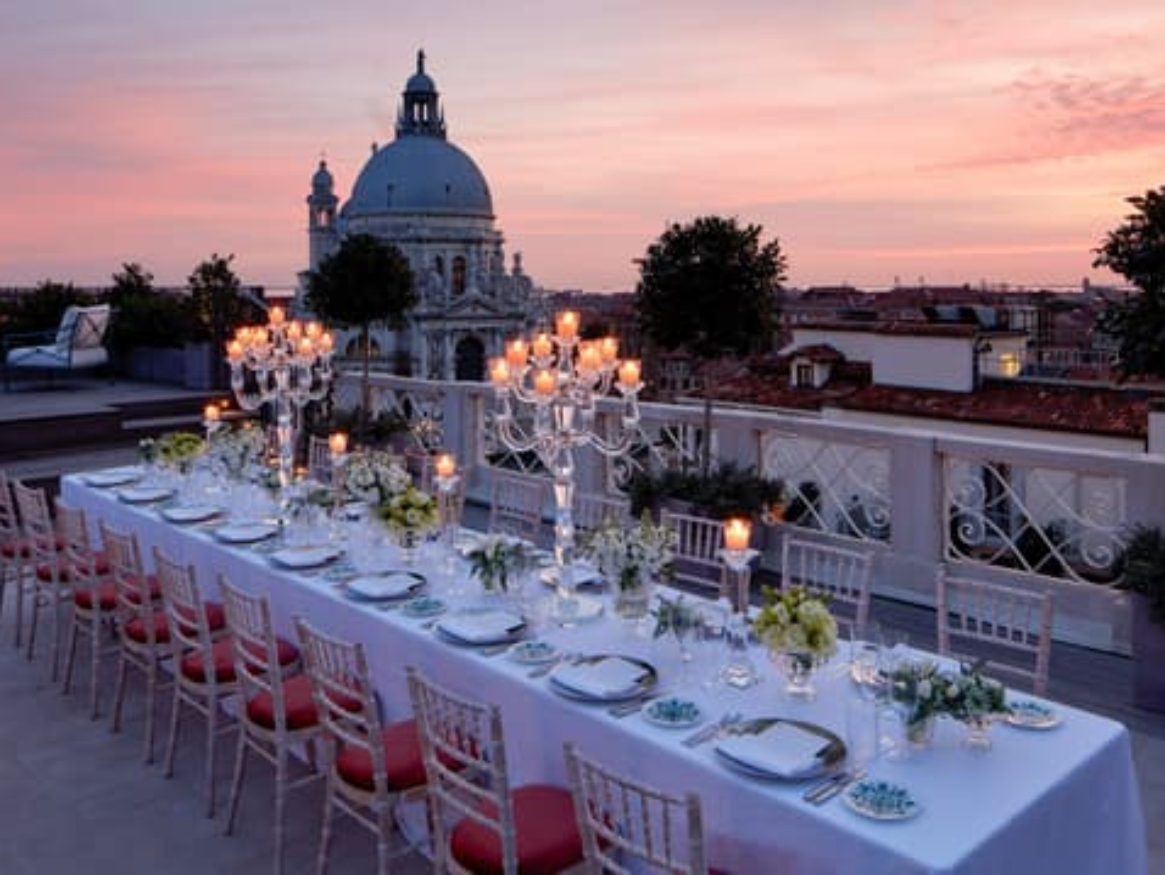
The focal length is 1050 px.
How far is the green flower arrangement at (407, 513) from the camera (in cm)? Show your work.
Opposite edges: (377, 511), (438, 511)
Real size ≈ 28.0 cm
Apparent size = 438 - 377 = 61 px
Distance from the camera = focal length * real size / apparent size = 1050 * 28.0 / 61 = 482.0 cm
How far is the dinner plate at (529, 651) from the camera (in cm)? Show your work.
Opposite edges: (507, 654), (558, 654)
Real size ≈ 17.8 cm
Apparent size = 558 - 507 = 51 px
Distance from the camera = focal length * real size / apparent size = 1050 * 17.8 / 51 = 366.5 cm
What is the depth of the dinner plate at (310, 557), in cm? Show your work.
Opposite edges: (269, 558), (341, 554)
Real size ≈ 34.7 cm
Apparent size = sqrt((341 - 269)^2 + (558 - 554)^2) = 72 px
Distance from the camera = focal length * real size / apparent size = 1050 * 34.7 / 72 = 506.0 cm
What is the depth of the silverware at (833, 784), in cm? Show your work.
Opposite edges: (804, 802), (863, 770)
Real size ≈ 17.1 cm
Apparent size = sqrt((863 - 804)^2 + (802 - 770)^2) = 67 px
Distance from the camera = focal length * real size / apparent size = 1050 * 17.1 / 67 = 268.0 cm
